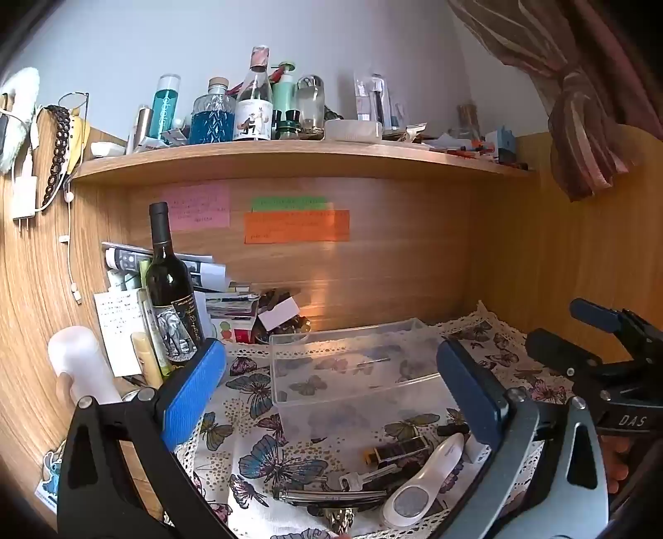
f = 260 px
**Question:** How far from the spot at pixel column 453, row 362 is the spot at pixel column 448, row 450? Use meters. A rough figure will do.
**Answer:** roughly 0.21 meters

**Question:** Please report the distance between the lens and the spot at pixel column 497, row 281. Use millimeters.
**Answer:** About 474 millimeters from the camera.

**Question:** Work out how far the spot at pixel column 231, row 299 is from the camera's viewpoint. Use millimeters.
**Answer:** About 387 millimeters.

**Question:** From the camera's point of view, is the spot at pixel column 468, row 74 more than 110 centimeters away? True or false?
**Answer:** False.

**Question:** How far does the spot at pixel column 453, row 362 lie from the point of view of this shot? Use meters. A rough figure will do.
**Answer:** I'd say 0.09 meters.

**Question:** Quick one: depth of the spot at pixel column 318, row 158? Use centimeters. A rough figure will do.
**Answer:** 29 centimeters, roughly.

